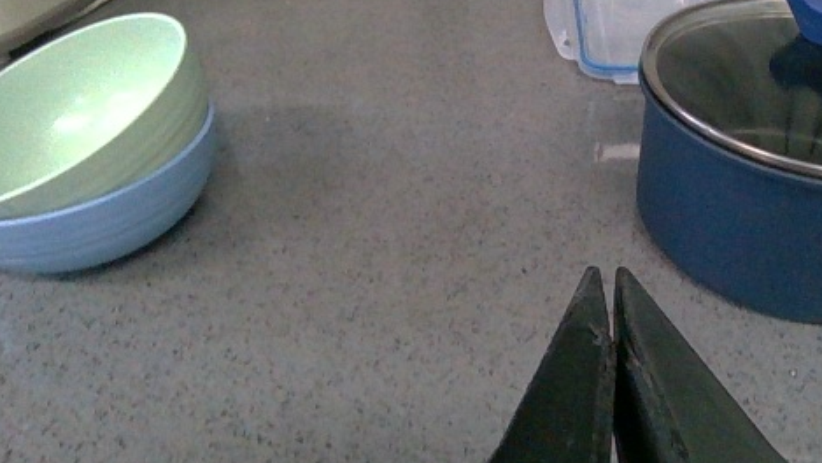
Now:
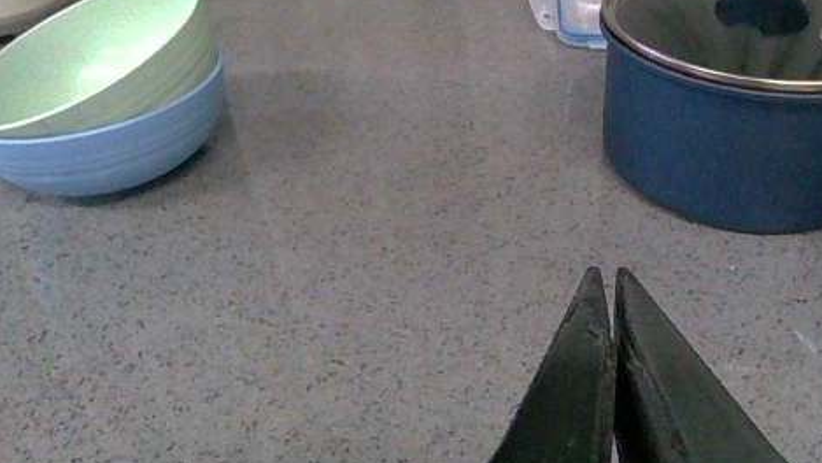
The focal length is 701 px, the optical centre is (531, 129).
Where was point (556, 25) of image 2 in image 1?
[577, 54]
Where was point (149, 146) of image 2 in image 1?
[131, 219]
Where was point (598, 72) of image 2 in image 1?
[626, 113]
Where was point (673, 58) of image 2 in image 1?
[725, 134]
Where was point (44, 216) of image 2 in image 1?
[14, 293]
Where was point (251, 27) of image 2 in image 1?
[246, 50]
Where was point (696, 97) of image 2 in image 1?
[756, 181]
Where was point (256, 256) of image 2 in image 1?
[253, 350]
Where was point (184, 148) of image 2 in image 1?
[172, 215]
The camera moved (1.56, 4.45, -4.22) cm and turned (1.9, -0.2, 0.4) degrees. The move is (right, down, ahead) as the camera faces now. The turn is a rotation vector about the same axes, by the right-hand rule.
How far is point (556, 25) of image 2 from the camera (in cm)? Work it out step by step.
In image 1: (577, 54)
Lens distortion: small
Corrected for the turn = (577, 54) rotated by (-1.9, 0.2, -0.4) degrees = (579, 77)
Shift in y = 77 − 25 = 52 px
Pixels from centre = 77 − 129 = -52 px
Depth = (focal length × move down − pixels from centre × move ahead) ÷ shift = (701 × 4.45 − (-52) × (-4.22)) ÷ 52 = (3119.45 − 219.44) ÷ 52 = 2900.01 ÷ 52 = 55.8 cm
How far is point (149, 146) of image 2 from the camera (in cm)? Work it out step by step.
In image 1: (131, 219)
Lens distortion: small
Corrected for the turn = (131, 219) rotated by (-1.9, 0.2, -0.4) degrees = (133, 245)
Shift in y = 245 − 146 = 99 px
Pixels from centre = 245 − 129 = 116 px
Depth = (focal length × move down − pixels from centre × move ahead) ÷ shift = (701 × 4.45 − 116 × (-4.22)) ÷ 99 = (3119.45 − (-489.52)) ÷ 99 = 3608.97 ÷ 99 = 36.5 cm
